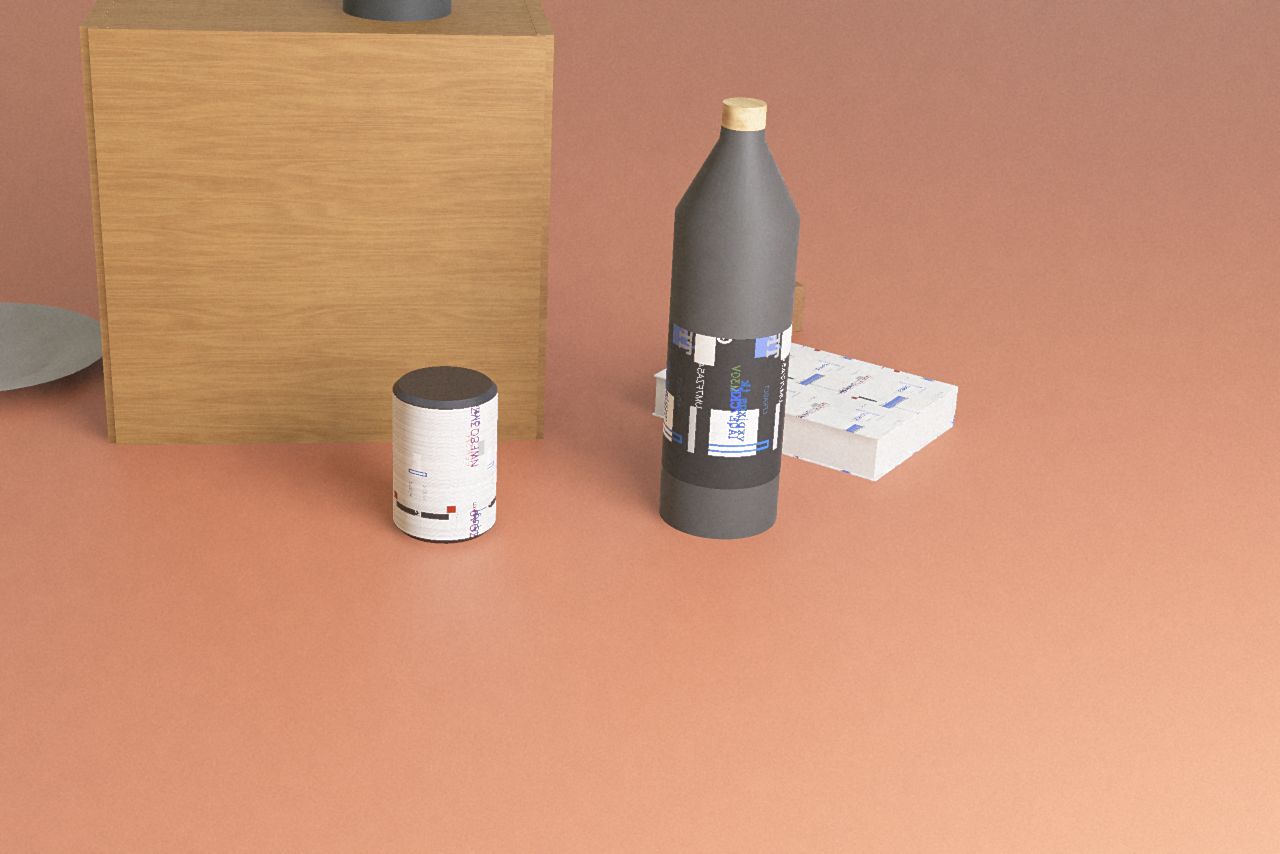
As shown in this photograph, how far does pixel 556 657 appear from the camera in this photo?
4.030 feet

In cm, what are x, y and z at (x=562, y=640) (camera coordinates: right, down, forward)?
(-5.0, 13.9, 124.9)

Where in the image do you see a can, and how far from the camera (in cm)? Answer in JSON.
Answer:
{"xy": [444, 454], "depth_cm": 133.7}

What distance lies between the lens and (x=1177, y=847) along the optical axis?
41.97 inches

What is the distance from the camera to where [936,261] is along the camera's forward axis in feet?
6.639

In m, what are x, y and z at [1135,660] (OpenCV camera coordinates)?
(0.324, 0.153, 1.258)

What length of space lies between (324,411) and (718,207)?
38.9cm

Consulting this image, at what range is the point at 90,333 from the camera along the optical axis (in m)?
1.684

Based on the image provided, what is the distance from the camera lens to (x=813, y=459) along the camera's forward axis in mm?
1529

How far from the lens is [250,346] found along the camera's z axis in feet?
4.865

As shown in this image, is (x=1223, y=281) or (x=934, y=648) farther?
(x=1223, y=281)

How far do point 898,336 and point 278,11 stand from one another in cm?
66.4

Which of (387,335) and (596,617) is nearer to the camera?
(596,617)

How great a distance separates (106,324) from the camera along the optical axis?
1.465m

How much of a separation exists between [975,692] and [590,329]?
0.682 metres

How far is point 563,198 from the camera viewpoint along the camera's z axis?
2177 mm

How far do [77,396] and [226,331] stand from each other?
0.625ft

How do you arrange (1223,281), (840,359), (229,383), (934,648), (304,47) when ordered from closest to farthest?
(934,648) < (304,47) < (229,383) < (840,359) < (1223,281)
